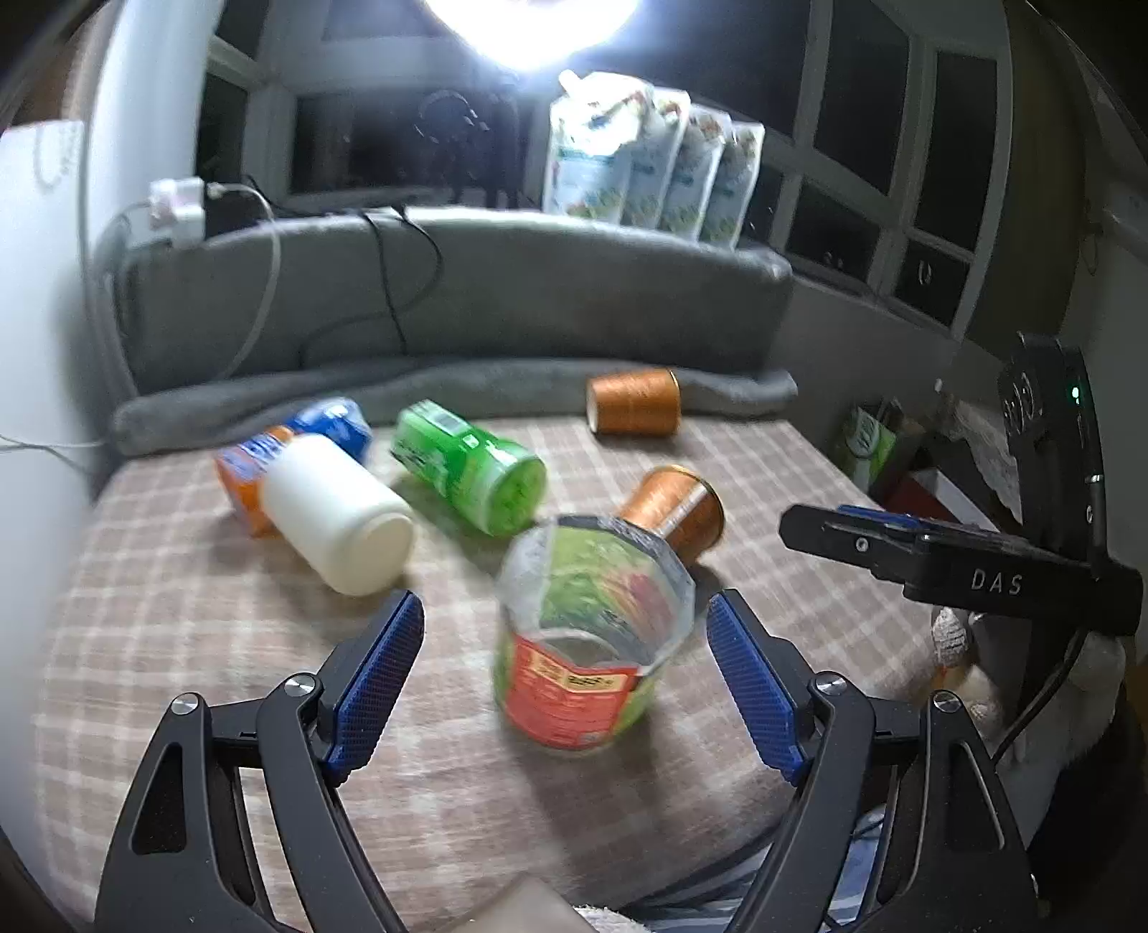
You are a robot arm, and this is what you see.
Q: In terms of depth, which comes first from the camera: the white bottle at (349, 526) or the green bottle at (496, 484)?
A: The white bottle
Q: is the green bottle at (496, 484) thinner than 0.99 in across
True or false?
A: False
